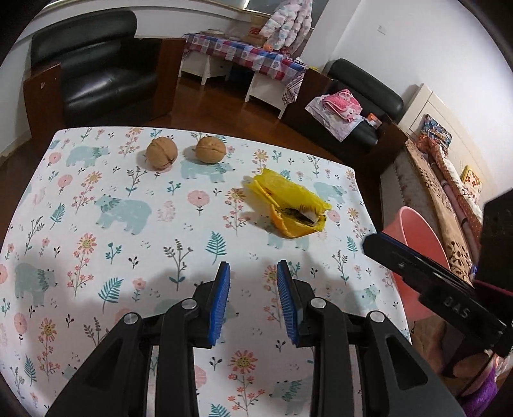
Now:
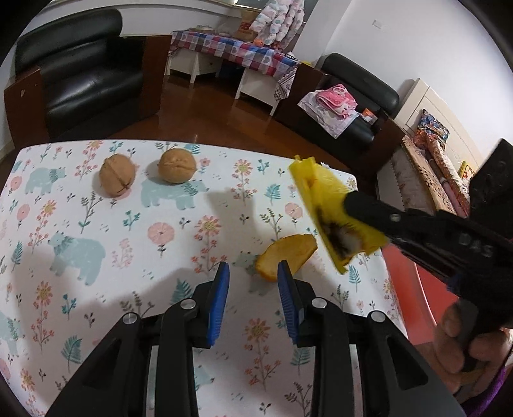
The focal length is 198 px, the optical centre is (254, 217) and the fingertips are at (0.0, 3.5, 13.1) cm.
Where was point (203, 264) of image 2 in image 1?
[232, 222]
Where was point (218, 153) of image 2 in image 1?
[241, 143]
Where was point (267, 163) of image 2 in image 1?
[280, 154]
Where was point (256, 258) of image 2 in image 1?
[273, 220]
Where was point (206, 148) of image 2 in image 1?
[231, 139]
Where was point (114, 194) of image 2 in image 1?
[160, 167]
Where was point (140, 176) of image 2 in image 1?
[179, 156]
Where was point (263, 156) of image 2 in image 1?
[277, 148]
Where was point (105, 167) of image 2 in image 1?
[153, 145]
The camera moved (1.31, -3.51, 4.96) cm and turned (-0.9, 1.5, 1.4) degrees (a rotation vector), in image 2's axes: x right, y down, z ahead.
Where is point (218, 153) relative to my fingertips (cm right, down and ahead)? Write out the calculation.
Same point in image 1: (241, 143)
Lens distortion: small
With the camera's turn undone = (241, 143) rotated by (0.9, -1.5, -1.4) degrees = (234, 140)
Shift in x = 234 − 218 = 16 px
Pixels from centre = 234 − 254 = -20 px
Depth = (focal length × move right − pixels from centre × move ahead) ÷ shift = (198 × 1.31 − (-20) × 4.96) ÷ 16 = (259.38 − (-99.2)) ÷ 16 = 358.58 ÷ 16 = 22.4 cm
Right of the camera ≈ -4.2 cm
Down from the camera ≈ -7.6 cm
From the fingertips = (right, down, depth) − fingertips = (-4.2, -7.6, 22.4) − (0.0, 3.5, 13.1) = (-4.2, -11.1, 9.3) cm
If I closed now, would that point be between the fingertips? no
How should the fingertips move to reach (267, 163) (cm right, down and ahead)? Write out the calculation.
Same point in image 1: (280, 154)
Lens distortion: too large to triangulate
Depth ≈ 23.5 cm
Right of the camera = (x − centre x) × depth ÷ focal length = (267 − 254) × 23.5 ÷ 198 = 1.5 cm
Down from the camera = (y − centre y) × depth ÷ focal length = (163 − 217) × 23.5 ÷ 198 = -6.4 cm
From the fingertips = (right, down, depth) − fingertips = (1.5, -6.4, 23.5) − (0.0, 3.5, 13.1) = (1.5, -9.9, 10.4) cm
If I closed now, would that point be between the fingertips? no
